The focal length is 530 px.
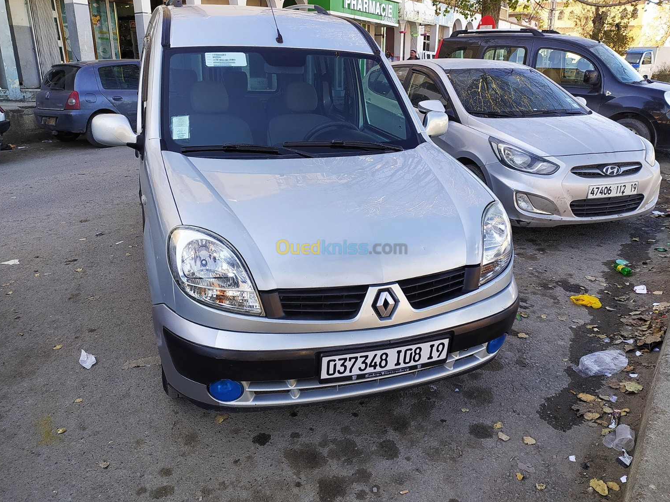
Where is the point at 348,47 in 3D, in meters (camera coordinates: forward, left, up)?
(3.59, -0.09, 1.38)

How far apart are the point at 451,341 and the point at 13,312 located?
10.4 feet

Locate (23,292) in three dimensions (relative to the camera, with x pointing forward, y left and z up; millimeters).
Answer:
(4113, 2391, -318)

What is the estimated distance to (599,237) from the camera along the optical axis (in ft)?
17.6

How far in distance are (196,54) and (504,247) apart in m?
2.15

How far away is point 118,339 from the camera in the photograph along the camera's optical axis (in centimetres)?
343

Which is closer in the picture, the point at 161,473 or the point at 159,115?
the point at 161,473

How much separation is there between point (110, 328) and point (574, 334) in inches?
122

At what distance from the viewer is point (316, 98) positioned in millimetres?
3360

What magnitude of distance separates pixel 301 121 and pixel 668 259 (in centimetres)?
370

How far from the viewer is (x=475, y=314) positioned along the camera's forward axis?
7.77ft

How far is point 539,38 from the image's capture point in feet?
27.0

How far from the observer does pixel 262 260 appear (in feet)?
7.00

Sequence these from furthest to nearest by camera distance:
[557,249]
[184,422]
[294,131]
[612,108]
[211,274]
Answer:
[612,108], [557,249], [294,131], [184,422], [211,274]

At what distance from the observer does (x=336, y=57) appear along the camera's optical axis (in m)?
3.53

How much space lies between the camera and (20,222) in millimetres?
5853

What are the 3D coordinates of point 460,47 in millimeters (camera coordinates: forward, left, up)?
(8909, -2119, 3427)

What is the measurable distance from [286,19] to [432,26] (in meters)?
32.3

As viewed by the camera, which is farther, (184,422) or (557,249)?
(557,249)

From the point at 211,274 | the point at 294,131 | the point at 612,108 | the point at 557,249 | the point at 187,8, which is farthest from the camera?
the point at 612,108

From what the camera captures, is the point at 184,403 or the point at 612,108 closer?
the point at 184,403

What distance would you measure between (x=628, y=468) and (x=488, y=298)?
3.18 ft

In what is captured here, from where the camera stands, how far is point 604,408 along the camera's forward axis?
278 cm
